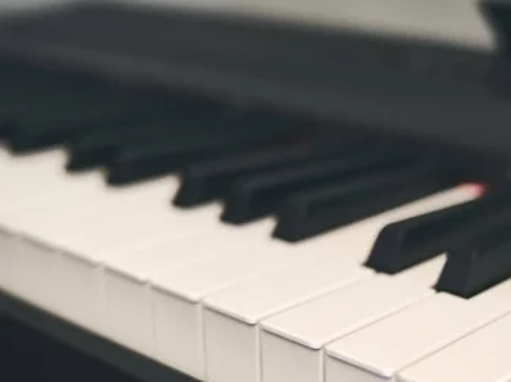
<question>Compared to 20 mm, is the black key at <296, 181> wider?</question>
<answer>Nope.</answer>
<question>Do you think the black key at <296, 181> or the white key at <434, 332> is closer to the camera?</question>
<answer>white key</answer>
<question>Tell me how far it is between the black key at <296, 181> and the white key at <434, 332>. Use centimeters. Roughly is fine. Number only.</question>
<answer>14</answer>
